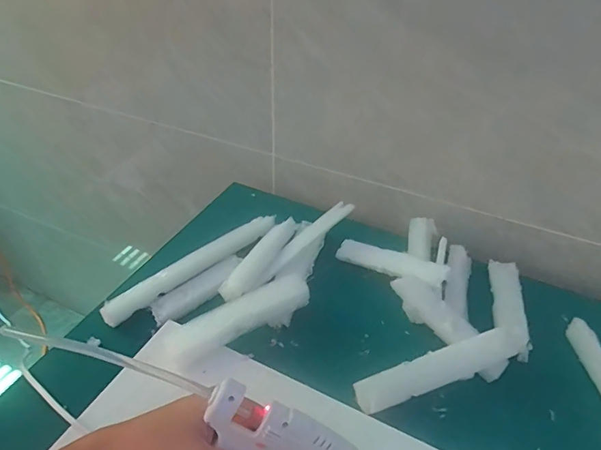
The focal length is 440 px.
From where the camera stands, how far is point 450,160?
57.7 centimetres

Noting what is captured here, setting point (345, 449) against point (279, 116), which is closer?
point (345, 449)

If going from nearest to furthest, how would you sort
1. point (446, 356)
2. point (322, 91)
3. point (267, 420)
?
1. point (267, 420)
2. point (446, 356)
3. point (322, 91)

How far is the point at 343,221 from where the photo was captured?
620 millimetres

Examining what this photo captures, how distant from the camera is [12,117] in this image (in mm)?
1193

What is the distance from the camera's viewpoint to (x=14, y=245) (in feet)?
4.635

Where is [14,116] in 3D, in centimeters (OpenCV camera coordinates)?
(-78.3, -29.8, 119.2)

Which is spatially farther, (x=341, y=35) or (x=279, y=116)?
(x=279, y=116)

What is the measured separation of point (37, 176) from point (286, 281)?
125.1 centimetres

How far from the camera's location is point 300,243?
553 mm

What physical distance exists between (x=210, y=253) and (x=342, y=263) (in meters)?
0.171

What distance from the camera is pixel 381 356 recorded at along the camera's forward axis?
0.469m

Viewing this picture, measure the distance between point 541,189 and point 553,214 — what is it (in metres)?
0.036

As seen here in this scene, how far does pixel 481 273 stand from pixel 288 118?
34.8 centimetres

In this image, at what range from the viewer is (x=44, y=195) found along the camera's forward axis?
1463mm

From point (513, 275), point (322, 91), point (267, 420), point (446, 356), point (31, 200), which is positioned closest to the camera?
point (267, 420)

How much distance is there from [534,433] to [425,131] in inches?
14.28

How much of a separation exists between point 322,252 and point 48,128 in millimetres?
1096

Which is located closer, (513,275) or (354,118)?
(513,275)

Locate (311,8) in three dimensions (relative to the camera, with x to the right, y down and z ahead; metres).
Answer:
(0.013, -0.272, 0.547)

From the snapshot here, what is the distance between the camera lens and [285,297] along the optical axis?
1.560 feet

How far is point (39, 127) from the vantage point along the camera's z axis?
126.8 centimetres

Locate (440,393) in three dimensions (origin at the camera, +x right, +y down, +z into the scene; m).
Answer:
(0.140, 0.168, 0.433)
